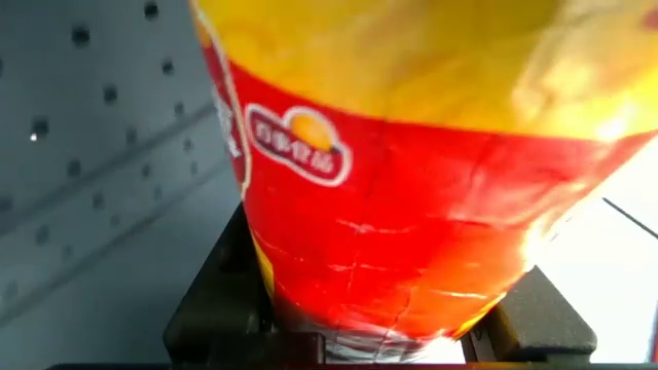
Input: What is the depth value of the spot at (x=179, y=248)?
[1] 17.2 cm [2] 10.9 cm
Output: 1
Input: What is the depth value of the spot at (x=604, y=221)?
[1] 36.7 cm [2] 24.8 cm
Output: 2
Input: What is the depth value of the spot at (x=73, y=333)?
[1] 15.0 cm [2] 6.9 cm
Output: 1
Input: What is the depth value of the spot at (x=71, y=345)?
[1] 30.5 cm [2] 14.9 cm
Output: 2
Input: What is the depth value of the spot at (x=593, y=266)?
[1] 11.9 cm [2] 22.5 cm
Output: 2
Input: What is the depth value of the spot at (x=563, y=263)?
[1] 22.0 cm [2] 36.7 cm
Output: 1
